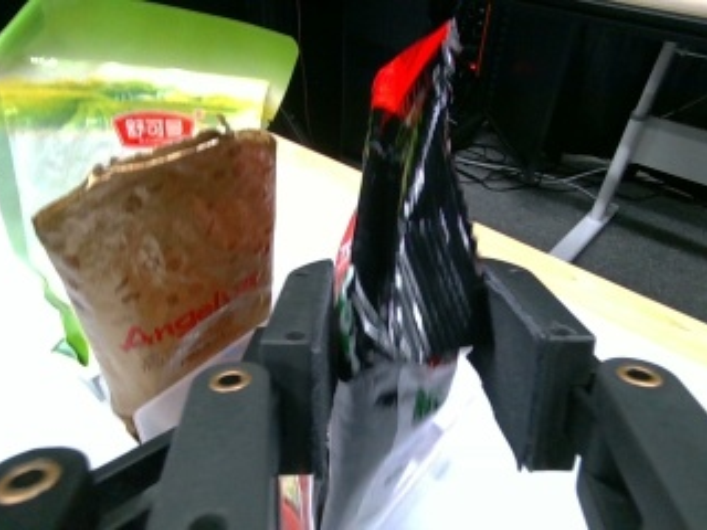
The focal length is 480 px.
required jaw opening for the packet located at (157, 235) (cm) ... 8
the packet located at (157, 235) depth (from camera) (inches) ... 7
